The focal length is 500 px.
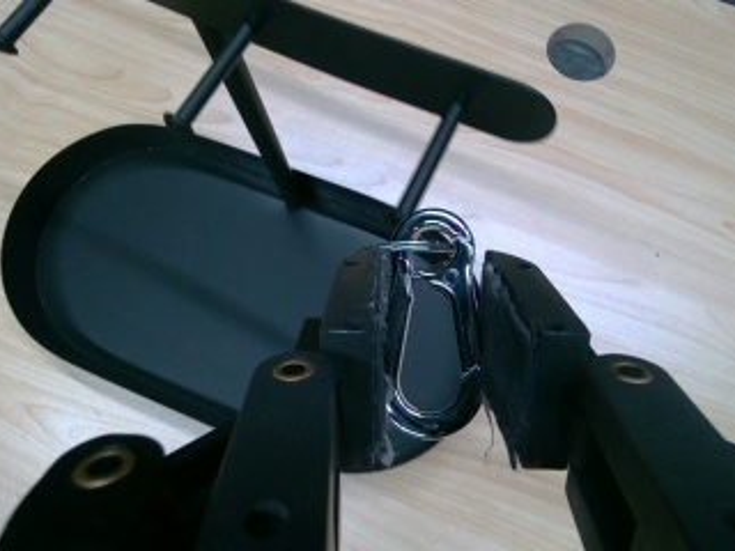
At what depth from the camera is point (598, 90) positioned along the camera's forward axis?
0.345 metres

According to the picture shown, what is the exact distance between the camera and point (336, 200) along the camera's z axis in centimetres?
32.3

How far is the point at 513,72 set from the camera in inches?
13.85

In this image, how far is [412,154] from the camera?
338 millimetres

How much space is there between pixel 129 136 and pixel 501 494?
321 mm

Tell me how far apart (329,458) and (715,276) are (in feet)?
1.111

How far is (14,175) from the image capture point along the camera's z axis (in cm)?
34.8

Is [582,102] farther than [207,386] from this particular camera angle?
Yes

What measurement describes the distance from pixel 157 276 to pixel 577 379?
29.9cm

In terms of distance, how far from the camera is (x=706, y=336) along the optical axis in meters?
0.298

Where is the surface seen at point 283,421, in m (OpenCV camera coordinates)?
(-0.010, 0.018, 0.063)

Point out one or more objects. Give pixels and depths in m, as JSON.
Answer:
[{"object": "silver carabiner", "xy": [428, 345], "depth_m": 0.301}]

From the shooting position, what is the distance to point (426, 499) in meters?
0.283

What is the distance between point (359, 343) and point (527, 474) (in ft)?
0.813

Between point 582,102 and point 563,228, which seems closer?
point 563,228

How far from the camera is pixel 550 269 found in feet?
1.029

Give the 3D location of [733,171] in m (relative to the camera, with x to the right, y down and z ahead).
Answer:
(0.249, -0.071, 0.324)
